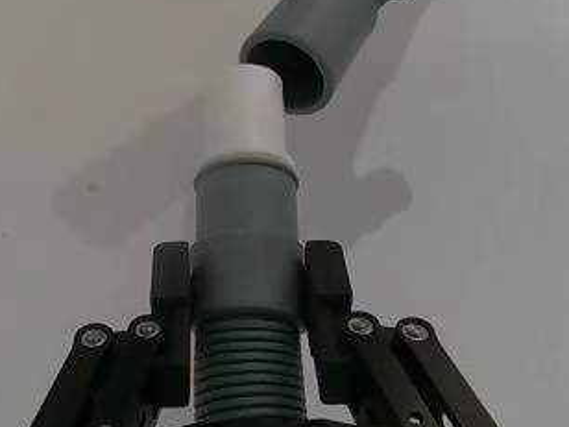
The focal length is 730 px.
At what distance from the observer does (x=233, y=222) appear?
162 mm

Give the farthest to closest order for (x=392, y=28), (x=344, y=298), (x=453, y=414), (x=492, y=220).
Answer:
1. (x=392, y=28)
2. (x=492, y=220)
3. (x=344, y=298)
4. (x=453, y=414)

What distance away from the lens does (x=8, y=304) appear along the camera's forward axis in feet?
1.061

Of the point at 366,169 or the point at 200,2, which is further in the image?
the point at 200,2

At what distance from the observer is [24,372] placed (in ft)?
0.984

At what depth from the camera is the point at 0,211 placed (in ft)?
1.186

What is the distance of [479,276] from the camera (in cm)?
31.2

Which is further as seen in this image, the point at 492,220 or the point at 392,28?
the point at 392,28

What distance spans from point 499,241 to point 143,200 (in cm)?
17.0

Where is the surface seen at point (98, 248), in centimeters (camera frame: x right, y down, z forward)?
(-8.9, 1.7, 34.4)

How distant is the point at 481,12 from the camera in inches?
16.07

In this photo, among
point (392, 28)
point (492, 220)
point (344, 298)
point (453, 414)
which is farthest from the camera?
point (392, 28)

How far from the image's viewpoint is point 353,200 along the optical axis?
0.348 metres

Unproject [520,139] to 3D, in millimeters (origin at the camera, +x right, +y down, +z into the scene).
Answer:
(111, -35, 352)

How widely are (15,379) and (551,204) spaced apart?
242 mm

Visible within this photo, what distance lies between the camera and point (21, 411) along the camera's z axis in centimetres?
28.8

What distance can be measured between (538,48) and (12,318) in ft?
0.963

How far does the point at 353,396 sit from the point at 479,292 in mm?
173

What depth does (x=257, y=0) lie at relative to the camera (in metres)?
0.461

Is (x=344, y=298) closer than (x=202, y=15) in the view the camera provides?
Yes

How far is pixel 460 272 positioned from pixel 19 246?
0.674 ft

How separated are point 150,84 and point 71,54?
0.066 m

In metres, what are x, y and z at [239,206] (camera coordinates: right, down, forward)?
(-0.010, -0.002, 0.164)
